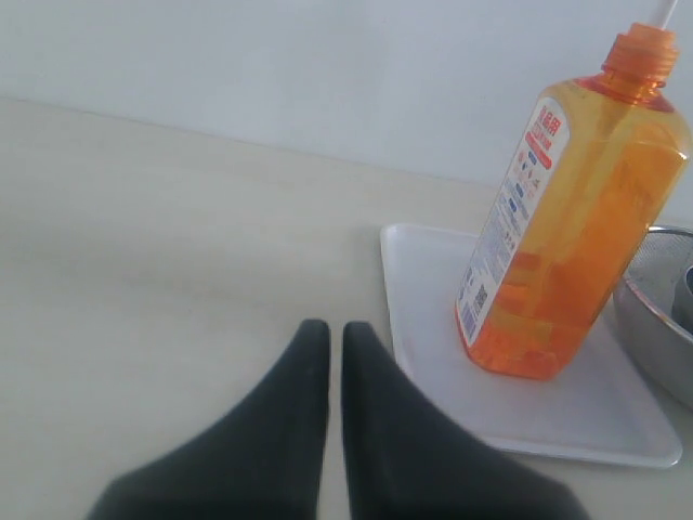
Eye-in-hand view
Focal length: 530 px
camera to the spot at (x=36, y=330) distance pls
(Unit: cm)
34.9 cm.
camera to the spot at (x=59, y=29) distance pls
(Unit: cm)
58.3 cm.
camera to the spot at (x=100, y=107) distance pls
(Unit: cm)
63.4 cm.
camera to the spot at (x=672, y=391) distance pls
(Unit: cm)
40.4 cm.
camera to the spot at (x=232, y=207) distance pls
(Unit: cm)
52.7 cm.
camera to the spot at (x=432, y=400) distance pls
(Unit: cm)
37.2 cm.
